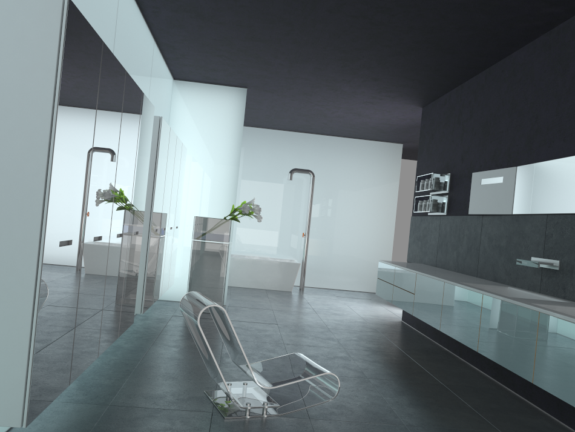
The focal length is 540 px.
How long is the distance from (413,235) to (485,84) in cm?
305

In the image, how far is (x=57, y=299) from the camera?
3012mm

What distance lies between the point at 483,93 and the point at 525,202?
2033 millimetres

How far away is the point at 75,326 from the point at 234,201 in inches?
233

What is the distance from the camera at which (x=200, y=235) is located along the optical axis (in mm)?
8430

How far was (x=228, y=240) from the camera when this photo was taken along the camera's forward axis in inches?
333

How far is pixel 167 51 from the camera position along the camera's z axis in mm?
7666

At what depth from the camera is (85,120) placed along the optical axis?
3.21 meters

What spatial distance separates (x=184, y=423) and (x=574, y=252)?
363cm

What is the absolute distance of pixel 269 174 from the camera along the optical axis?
13.2 metres

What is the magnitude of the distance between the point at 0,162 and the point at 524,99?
5.34 meters

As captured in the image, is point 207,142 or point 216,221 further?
point 207,142

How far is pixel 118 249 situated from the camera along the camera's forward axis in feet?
14.6

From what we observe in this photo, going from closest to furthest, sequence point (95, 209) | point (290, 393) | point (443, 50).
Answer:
point (95, 209) → point (290, 393) → point (443, 50)

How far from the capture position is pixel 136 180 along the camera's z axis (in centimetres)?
490

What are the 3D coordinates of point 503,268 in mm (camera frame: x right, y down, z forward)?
(2429, 586, 6043)

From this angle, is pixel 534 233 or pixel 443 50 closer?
pixel 534 233

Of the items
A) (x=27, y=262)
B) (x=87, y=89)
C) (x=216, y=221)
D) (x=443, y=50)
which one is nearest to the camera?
(x=27, y=262)

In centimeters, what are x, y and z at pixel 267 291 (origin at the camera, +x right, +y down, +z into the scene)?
(-44, 164, 1174)

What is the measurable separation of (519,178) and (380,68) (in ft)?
8.57

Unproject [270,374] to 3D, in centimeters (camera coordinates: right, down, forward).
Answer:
(-14, 133, 449)

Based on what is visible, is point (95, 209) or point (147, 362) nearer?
point (95, 209)

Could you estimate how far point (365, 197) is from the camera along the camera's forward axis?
43.8 feet
